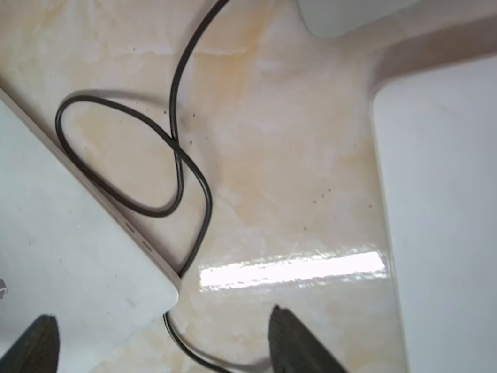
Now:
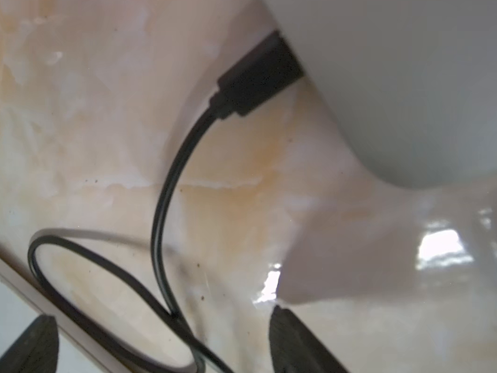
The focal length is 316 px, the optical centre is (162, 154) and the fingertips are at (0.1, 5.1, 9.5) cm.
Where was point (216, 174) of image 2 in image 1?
[220, 45]
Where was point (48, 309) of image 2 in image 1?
[64, 160]
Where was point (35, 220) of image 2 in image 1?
[71, 83]
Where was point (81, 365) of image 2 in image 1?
[85, 203]
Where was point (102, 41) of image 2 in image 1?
out of view
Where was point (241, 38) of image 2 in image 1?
out of view
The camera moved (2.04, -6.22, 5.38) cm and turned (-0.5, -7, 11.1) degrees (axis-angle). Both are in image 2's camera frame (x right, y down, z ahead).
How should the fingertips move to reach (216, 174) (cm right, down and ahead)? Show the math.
Same point in image 1: (220, 45)
Lens distortion: small, but non-square pixels can throw off triangulation
Estimated depth ≈ 9.4 cm
Right of the camera = (x - centre x) * depth / focal length = (216 - 162) * 9.4 / 316 = 1.6 cm
Down from the camera = (y - centre y) * depth / focal length = (174 - 154) * 9.4 / 316 = 0.6 cm
Offset = (right, down, depth) - fingertips = (1.6, 0.6, 9.4) - (0.1, 5.1, 9.5) = (1.5, -4.5, -0.1) cm
If I closed now, would that point be between the fingertips? no
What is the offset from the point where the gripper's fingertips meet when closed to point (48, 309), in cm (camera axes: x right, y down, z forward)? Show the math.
Same point in image 1: (64, 160)
Lens distortion: small
With the camera's turn undone = (64, 160) rotated by (0.5, 7, -11.1) degrees = (107, 172)
Shift in y = 172 - 309 = -137 px
Pixels from centre = 172 - 154 = 18 px
Depth = (focal length * move down - pixels from centre * move ahead) / shift = (316 * (-6.22) - 18 * 5.38) / (-137) = (-1965.52 - 96.84) / (-137) = -2062.36 / (-137) = 15.1 cm
Right of the camera ≈ -5.4 cm
Down from the camera ≈ 6.9 cm
Offset = (right, down, depth) - fingertips = (-5.4, 6.9, 15.1) - (0.1, 5.1, 9.5) = (-5.5, 1.8, 5.6) cm
If I closed now, would that point be between the fingertips? no
